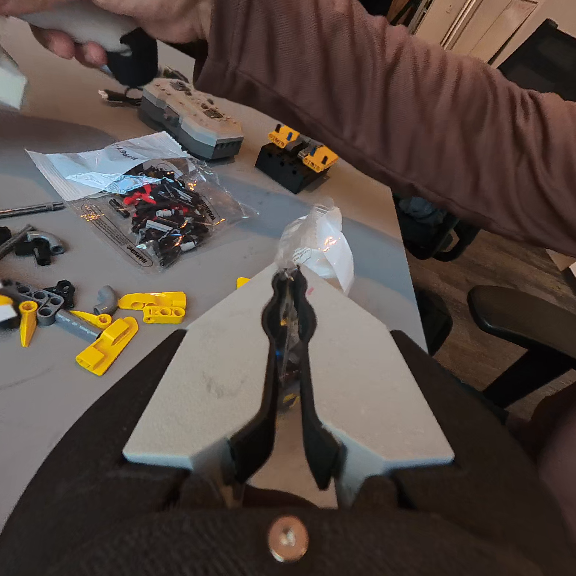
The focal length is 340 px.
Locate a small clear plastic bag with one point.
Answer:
[318, 243]

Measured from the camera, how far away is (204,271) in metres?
0.253

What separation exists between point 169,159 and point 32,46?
214 millimetres

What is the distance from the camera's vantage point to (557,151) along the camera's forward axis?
30.5 centimetres

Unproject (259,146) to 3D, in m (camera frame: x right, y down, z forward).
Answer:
(-0.035, -0.172, 0.426)

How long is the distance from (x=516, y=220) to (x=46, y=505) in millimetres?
411

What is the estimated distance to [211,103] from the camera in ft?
1.194

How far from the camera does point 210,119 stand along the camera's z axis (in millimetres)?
338

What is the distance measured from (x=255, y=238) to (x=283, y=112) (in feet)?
0.343

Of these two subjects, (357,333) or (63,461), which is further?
(357,333)

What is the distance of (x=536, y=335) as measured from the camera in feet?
1.293

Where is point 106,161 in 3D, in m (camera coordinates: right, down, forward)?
(-0.134, -0.094, 0.259)

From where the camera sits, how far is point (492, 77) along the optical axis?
29.9cm

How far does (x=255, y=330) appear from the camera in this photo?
0.095 meters

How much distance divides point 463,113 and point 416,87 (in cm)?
5.0

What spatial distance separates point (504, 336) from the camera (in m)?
0.386
